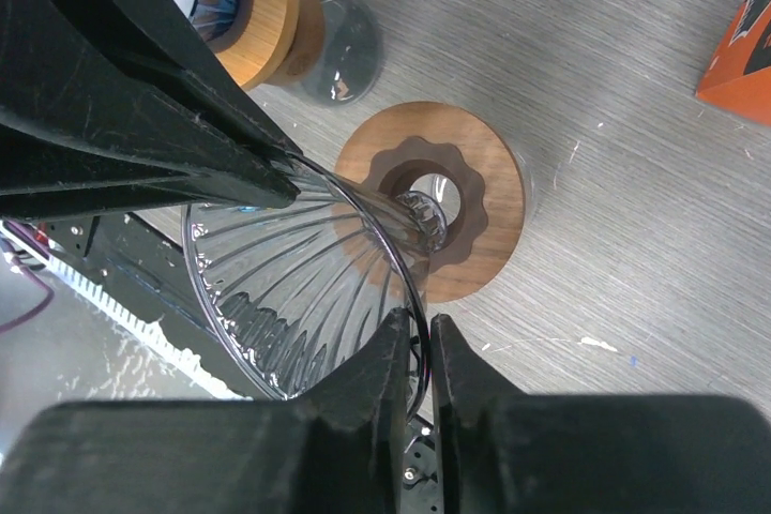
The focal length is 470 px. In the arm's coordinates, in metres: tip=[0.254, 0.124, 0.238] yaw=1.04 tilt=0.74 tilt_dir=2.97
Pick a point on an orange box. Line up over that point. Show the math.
Orange box: at (745, 85)
Where the gripper would land: (474, 268)
Error right in the picture ≈ 0.123 m
Error up in the picture ≈ 0.090 m
Picture right, in the arm's axes = (cos(yaw), sin(yaw)) = (cos(1.04), sin(1.04)) = (0.506, 0.862)
Picture up, in the arm's axes = (-sin(yaw), cos(yaw)) = (-0.862, 0.506)
Move = error right × picture right + error up × picture up = 0.123 × (0.506, 0.862) + 0.090 × (-0.862, 0.506) = (-0.015, 0.152) m
Goal = tip + move = (0.254, 0.124) + (-0.015, 0.152) = (0.239, 0.276) m
Distance to move = √((-0.015)² + 0.152²) = 0.153 m
Already lined up (within 0.02 m)? 0.153 ≥ 0.02, so no
